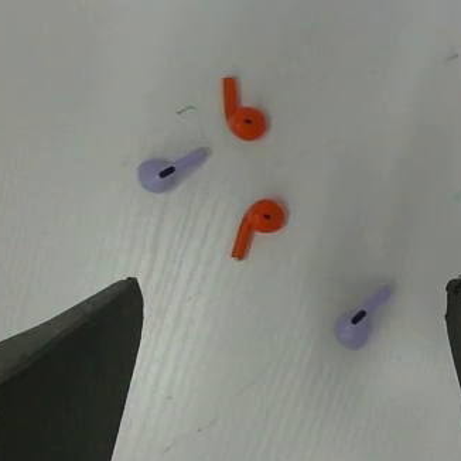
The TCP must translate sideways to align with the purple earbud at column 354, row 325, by 1.0 inches right.
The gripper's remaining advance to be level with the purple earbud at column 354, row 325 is 1.4 inches.
